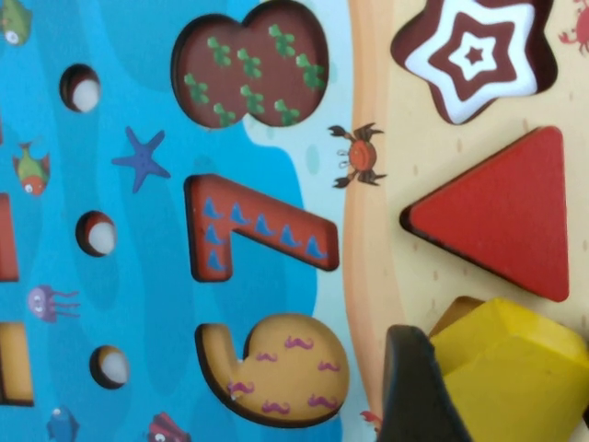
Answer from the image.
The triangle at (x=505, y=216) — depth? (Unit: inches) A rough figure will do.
5 in

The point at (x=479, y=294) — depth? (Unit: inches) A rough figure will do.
5 in

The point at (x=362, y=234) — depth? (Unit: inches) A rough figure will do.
5 in

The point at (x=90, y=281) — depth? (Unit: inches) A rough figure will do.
6 in

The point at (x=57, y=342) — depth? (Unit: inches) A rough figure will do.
6 in

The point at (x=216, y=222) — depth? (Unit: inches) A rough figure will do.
6 in

